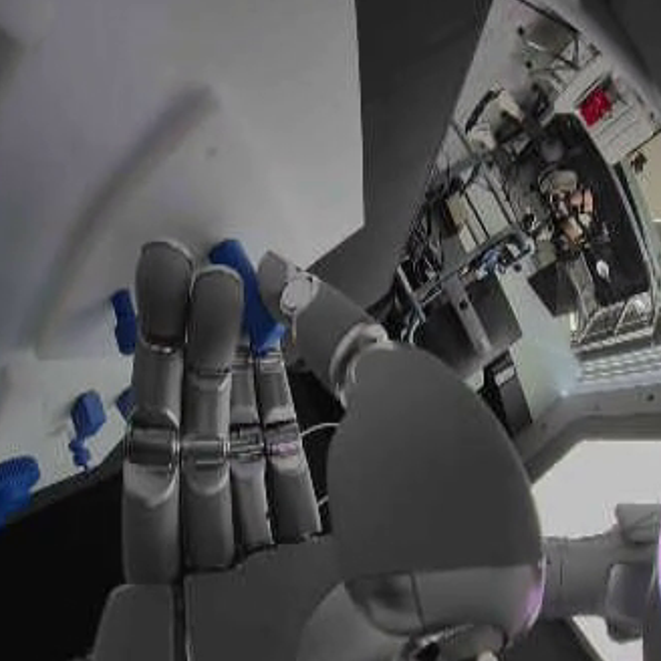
Is point (339, 275) nearer than 0.7 m to the camera or not? (yes/no)
Answer:
yes
Compute the depth of point (391, 226) in camera coordinates. [meters] A rough figure will do. Digits only.
Answer:
0.28
Checking: how far is point (537, 410) from my camera right now in meters? A rough figure will do. Digits only.
Answer:
2.67
